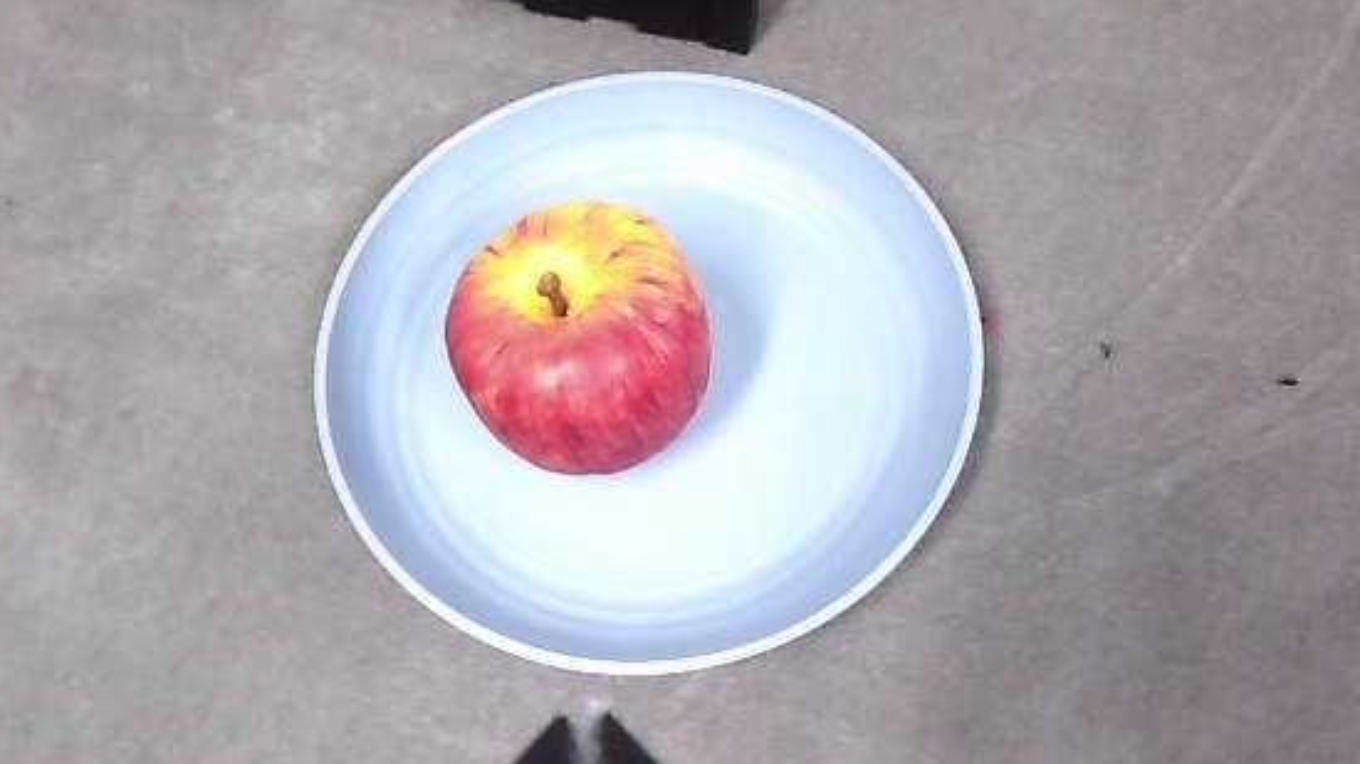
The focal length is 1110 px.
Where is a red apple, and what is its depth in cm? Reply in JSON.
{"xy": [582, 337], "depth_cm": 28.7}
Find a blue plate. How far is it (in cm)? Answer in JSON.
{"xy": [817, 471], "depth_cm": 34.1}
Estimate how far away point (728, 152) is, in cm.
36.9
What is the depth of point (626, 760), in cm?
11.5
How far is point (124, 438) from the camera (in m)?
0.368
